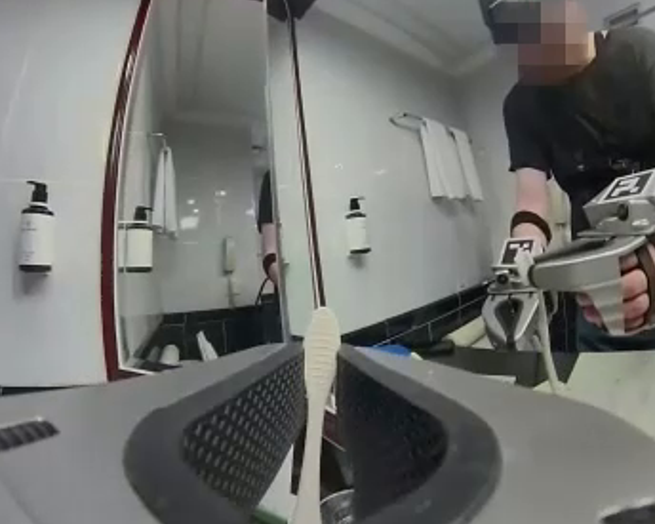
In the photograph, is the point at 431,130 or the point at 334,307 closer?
the point at 334,307

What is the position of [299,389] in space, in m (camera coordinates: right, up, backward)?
(-0.011, -0.052, -0.115)

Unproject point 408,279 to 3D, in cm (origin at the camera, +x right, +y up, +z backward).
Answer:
(28.6, -6.6, -101.4)

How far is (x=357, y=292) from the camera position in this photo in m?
0.87

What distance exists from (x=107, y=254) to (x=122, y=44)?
51.7 centimetres

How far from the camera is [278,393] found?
4.06 inches

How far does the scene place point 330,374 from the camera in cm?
11.9

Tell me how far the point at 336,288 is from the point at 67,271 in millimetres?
642

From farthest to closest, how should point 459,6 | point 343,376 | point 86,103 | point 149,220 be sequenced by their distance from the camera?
point 459,6, point 149,220, point 86,103, point 343,376

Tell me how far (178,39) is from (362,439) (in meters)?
0.95

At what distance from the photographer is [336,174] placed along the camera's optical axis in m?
0.84

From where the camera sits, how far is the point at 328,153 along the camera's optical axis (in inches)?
32.87

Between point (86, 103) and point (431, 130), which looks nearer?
point (86, 103)

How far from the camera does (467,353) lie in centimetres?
77.1

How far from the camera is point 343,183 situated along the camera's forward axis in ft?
2.82

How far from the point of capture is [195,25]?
0.62m

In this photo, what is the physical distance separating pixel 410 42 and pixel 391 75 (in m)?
0.33

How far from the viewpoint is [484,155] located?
1433mm

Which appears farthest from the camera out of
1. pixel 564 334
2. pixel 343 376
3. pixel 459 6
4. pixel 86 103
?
pixel 564 334

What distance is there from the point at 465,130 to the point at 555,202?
646mm

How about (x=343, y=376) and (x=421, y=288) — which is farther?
(x=421, y=288)

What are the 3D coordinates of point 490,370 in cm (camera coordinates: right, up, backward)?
(37.4, -26.5, -62.2)

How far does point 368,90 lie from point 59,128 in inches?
39.82
